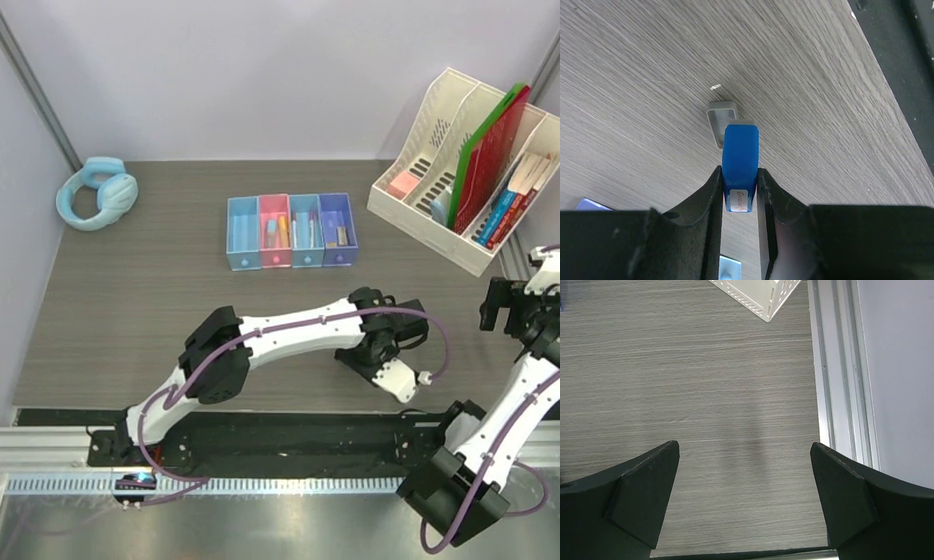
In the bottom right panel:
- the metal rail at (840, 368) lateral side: right
